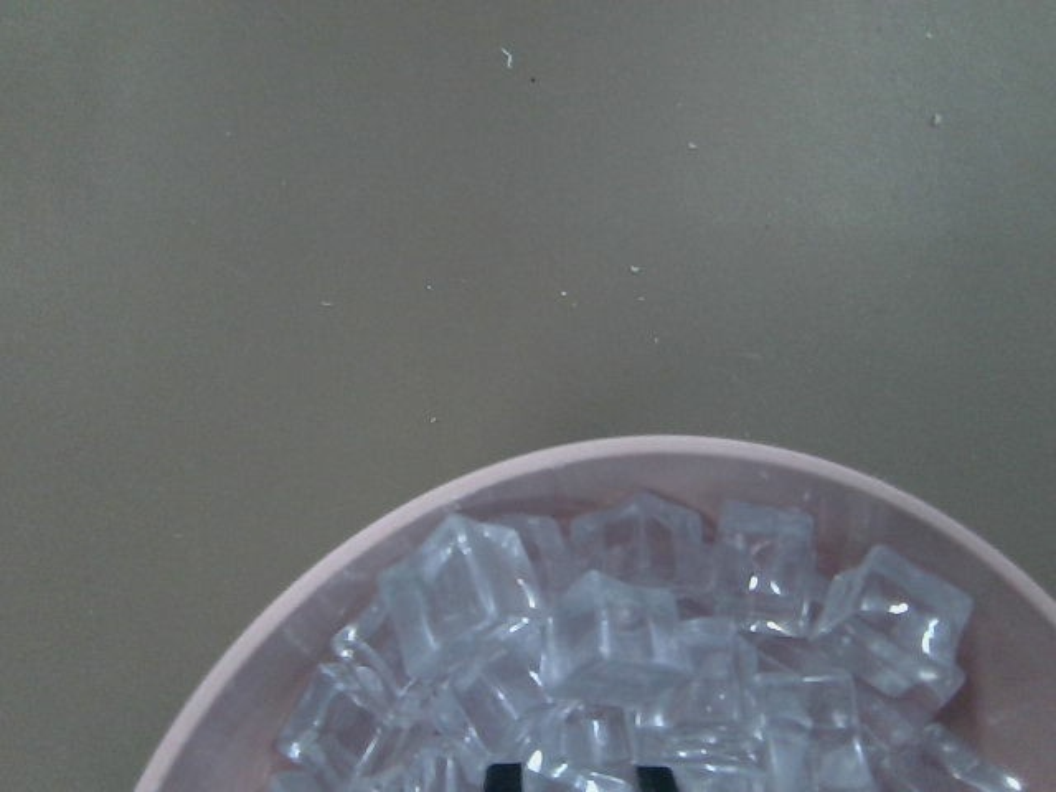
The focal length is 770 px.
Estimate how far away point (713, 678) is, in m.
0.162
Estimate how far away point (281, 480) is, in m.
0.229
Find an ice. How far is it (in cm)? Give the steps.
Position in the image: (611, 652)
Edges: (545, 632), (679, 645)
Span in the image = √((679 − 545)² + (645 − 632)²) = 135 px
True span ≈ 2.9 cm
Distance from the camera = focal length × true span ÷ span in the image = 770 × 2.9 ÷ 135 = 16.5 cm
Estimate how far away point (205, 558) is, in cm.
22.2
